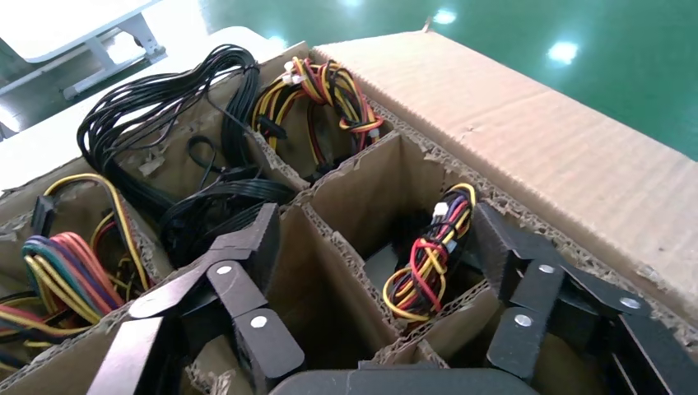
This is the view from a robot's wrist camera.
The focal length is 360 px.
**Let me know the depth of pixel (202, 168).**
approx. 9.8 in

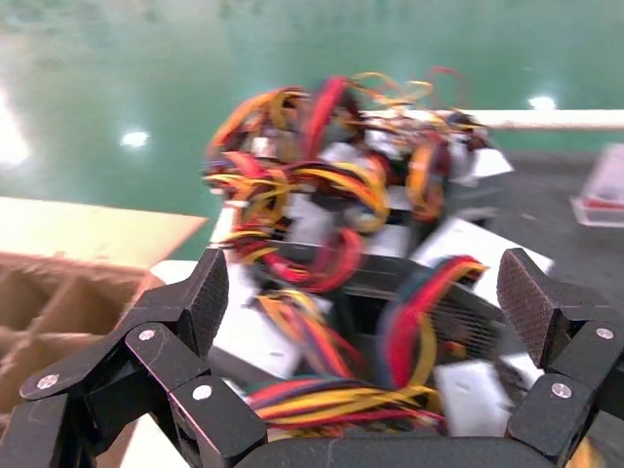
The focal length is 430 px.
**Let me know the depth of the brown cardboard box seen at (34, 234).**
approx. 20.8 in

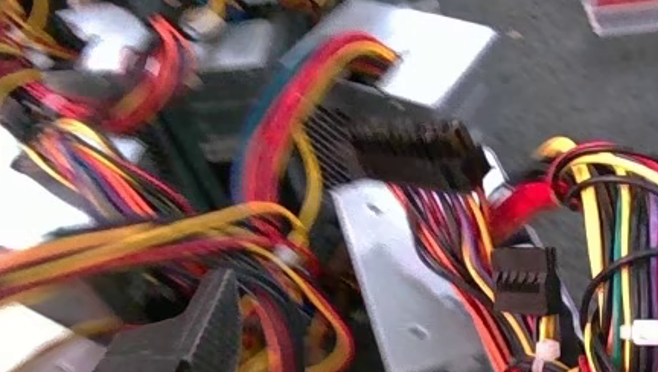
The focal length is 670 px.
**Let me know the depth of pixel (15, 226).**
approx. 11.0 in

